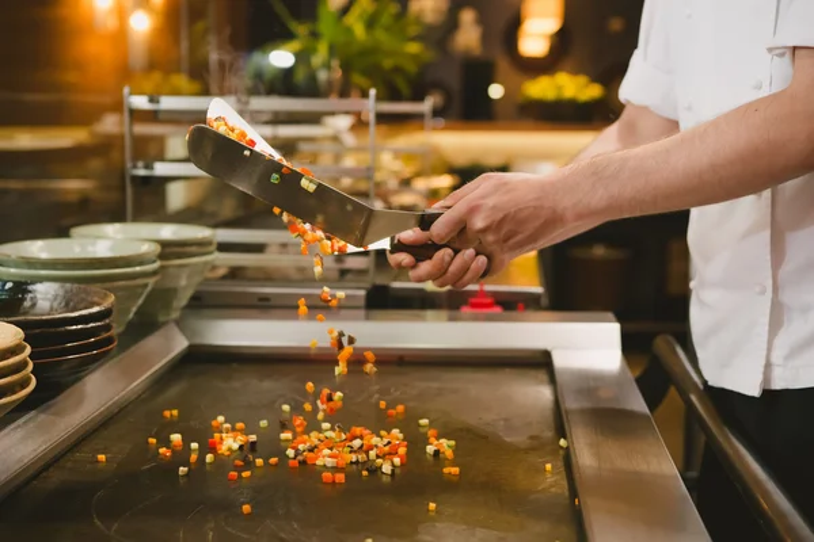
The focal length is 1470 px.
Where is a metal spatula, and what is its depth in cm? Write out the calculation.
Position in the image: (301, 189)
Opposite edges: (187, 134), (456, 251)
Apparent size = √((456 − 187)² + (251 − 134)²) = 293 px
True size ≈ 30.6 cm
Distance from the camera = focal length × true size ÷ apparent size = 1470 × 30.6 ÷ 293 = 153.5 cm
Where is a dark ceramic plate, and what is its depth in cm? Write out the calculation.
Position in the image: (67, 335)
Opposite edges: (26, 340), (111, 327)
Apparent size = √((111 − 26)² + (340 − 327)²) = 86 px
True size ≈ 9.3 cm
Distance from the camera = focal length × true size ÷ apparent size = 1470 × 9.3 ÷ 86 = 159.0 cm
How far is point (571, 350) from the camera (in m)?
1.916
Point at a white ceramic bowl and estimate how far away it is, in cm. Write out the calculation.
Position in the image: (148, 232)
Opposite edges: (71, 229), (213, 235)
Apparent size = √((213 − 71)² + (235 − 229)²) = 142 px
True size ≈ 19.8 cm
Distance from the camera = focal length × true size ÷ apparent size = 1470 × 19.8 ÷ 142 = 205.0 cm
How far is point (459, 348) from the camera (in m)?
1.930
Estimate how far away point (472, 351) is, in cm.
192.9
